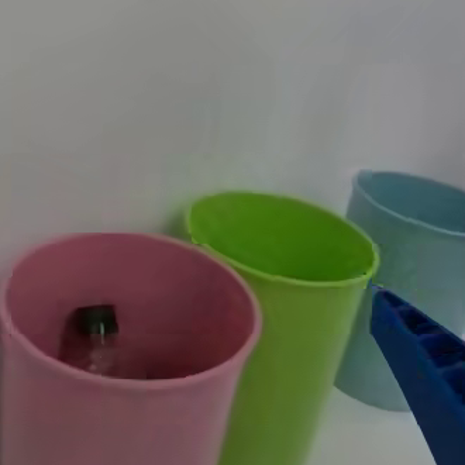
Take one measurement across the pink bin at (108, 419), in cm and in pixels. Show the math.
Actual span: about 13.4 cm
Edges: (3, 419), (226, 419)
Span in pixels = 226 - 3 = 223 px
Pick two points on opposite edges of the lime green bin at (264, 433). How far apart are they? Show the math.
Actual span: about 23.8 cm
Edges: (278, 197), (304, 459)
Span in pixels = sqrt((304 - 278)^2 + (459 - 197)^2) = 263 px
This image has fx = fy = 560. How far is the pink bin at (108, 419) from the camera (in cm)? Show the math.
Depth = focal length * actual span / span in pixels = 560 * 13.4 / 223 = 33.7 cm
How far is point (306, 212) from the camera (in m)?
0.538
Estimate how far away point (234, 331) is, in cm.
37.8
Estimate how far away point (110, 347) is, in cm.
42.8
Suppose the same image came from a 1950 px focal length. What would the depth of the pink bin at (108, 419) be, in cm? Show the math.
Depth = focal length * actual span / span in pixels = 1950 * 13.4 / 223 = 117.2 cm
